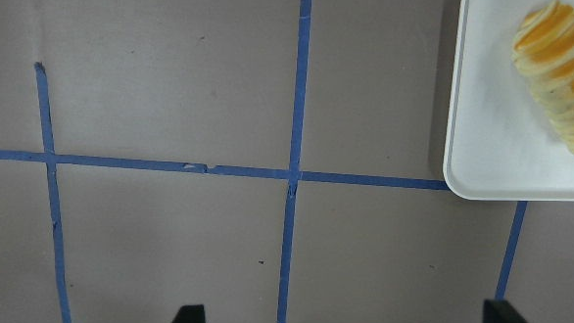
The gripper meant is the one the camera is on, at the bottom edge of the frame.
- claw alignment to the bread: 20 centimeters right, 10 centimeters up.
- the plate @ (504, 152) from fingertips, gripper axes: 18 centimeters right, 2 centimeters up, 30 centimeters forward.
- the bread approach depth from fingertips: 24 centimeters.
